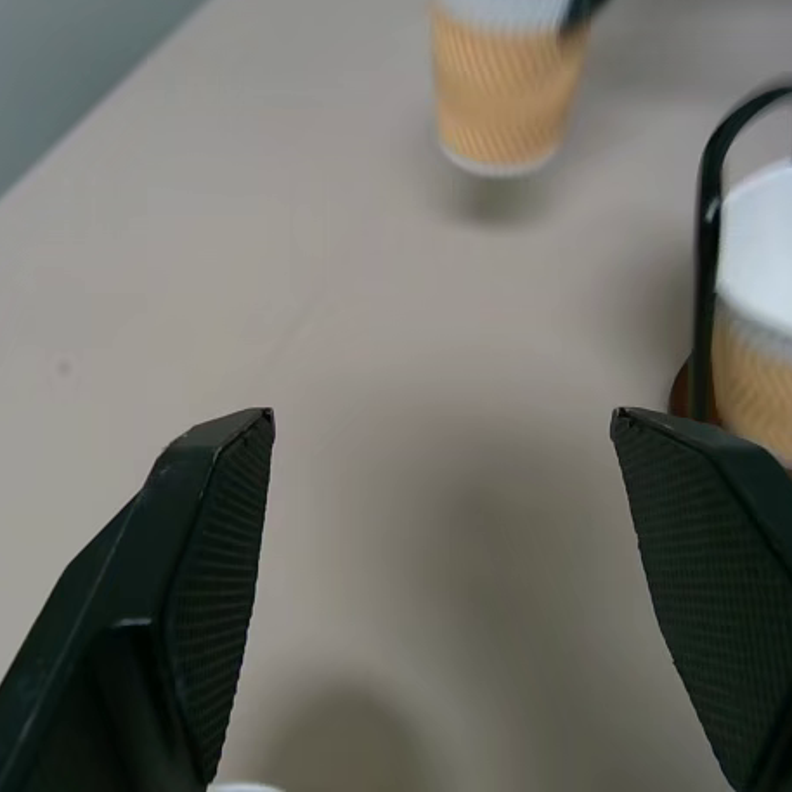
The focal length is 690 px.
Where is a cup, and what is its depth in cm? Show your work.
Position in the image: (505, 63)
Endpoints: (434, 68), (581, 68)
Size in the image = 581 - 434 = 147 px
True size ≈ 5.9 cm
Depth = focal length · true size / size in the image = 690 · 5.9 / 147 = 27.7 cm
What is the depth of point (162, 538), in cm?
6.6
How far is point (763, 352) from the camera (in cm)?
21.0
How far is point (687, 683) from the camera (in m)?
0.08
